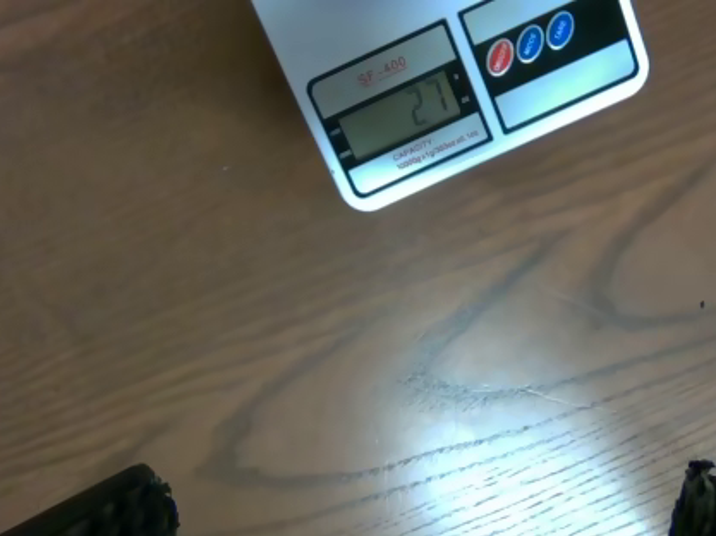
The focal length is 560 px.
Camera distance of the small display at pixel (399, 124)?
[A] 55.6 cm [B] 24.8 cm [C] 37.1 cm [D] 83.3 cm

[B]

Camera distance of the coloured buttons at pixel (531, 43)?
[A] 13.5 cm [B] 24.3 cm

[B]

Camera distance of the scale at pixel (442, 86)?
[A] 24.5 cm [B] 17.4 cm

[A]

how much do we translate the arm in the plane normal to the approach direction to target the small display at pixel (399, 124)
[A] left 1.3 cm; up 3.7 cm [B] left 1.3 cm; down 3.7 cm

[A]

Left of the end effector or right of it, where's the coloured buttons at pixel (531, 43)?
[A] right [B] left

[A]

I'm the arm. In my wrist camera, how far is the coloured buttons at pixel (531, 43) above or below where I'm pointing?
[A] down 7.0 cm [B] up 7.0 cm

[B]

